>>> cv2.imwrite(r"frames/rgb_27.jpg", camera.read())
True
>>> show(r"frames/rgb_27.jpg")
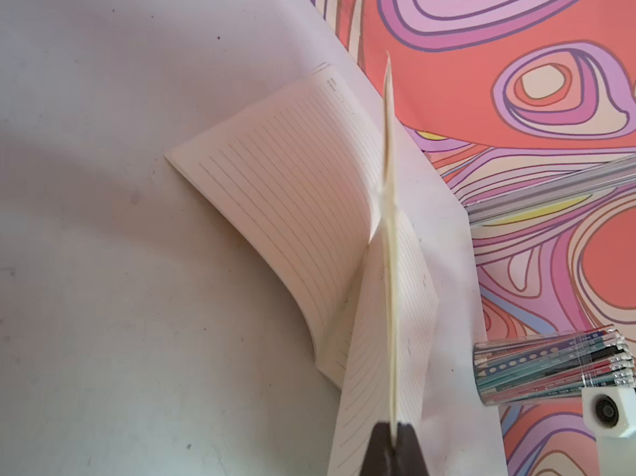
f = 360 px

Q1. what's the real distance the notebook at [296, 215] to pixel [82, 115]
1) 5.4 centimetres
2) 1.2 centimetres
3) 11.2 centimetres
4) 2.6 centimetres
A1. 3

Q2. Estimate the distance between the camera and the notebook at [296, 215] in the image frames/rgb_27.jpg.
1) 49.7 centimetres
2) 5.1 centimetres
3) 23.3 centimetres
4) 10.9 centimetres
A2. 3

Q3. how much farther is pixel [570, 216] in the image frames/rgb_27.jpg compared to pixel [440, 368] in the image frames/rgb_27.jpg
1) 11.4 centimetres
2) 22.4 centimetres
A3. 2

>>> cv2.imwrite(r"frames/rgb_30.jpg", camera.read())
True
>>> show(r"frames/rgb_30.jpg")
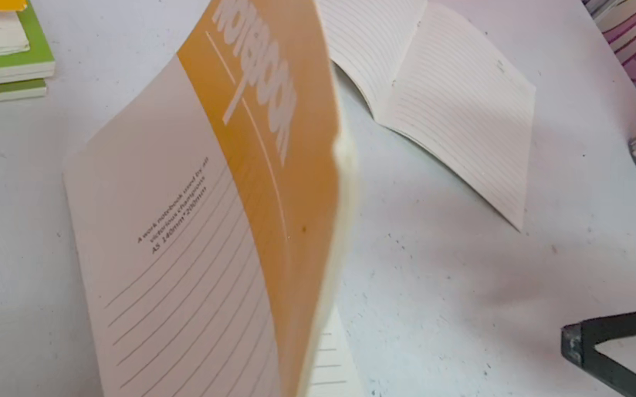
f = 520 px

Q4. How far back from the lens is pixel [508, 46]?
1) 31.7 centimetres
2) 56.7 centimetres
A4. 2

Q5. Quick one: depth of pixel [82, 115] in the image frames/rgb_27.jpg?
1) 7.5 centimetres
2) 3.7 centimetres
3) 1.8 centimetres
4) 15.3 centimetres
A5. 4

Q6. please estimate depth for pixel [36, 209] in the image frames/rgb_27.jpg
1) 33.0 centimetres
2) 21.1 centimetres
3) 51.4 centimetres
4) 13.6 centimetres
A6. 4

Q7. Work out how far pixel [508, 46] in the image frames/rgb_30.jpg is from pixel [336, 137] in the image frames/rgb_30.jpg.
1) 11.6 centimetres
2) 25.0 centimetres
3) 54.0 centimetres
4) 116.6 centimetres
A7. 3

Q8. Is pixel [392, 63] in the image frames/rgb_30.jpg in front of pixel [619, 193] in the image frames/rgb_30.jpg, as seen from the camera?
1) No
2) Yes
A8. 2

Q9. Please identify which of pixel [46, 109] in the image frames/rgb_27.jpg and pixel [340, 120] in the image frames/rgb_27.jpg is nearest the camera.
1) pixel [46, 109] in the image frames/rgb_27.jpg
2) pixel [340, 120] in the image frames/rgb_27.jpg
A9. 1

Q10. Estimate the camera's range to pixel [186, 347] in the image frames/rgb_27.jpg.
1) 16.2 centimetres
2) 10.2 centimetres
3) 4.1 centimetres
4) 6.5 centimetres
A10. 1

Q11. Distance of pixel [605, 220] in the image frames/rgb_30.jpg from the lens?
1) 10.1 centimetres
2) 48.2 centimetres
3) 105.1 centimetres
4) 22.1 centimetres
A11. 2

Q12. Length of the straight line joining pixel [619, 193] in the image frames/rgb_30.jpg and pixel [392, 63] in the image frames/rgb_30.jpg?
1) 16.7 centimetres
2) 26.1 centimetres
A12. 2

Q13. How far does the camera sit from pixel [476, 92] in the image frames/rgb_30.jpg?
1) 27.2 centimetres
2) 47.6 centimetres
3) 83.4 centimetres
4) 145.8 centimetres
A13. 2

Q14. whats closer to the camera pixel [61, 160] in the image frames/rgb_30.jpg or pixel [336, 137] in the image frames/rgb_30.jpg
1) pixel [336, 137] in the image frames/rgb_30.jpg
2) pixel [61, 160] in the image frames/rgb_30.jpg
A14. 1

